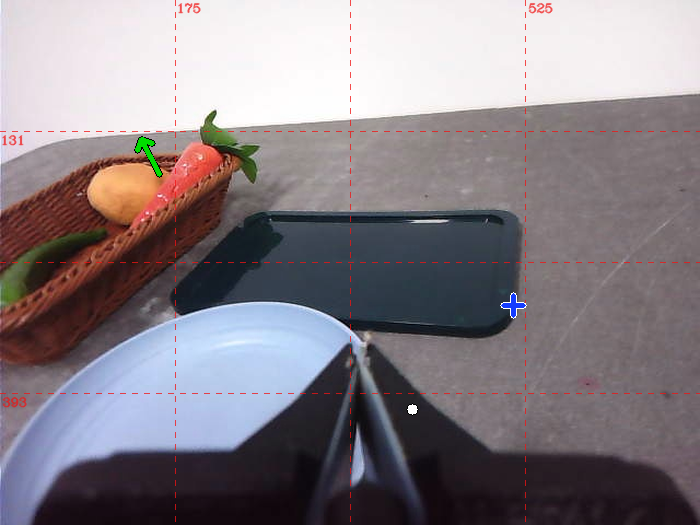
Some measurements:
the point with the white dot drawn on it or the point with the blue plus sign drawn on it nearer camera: the point with the white dot drawn on it
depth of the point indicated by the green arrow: 0.852m
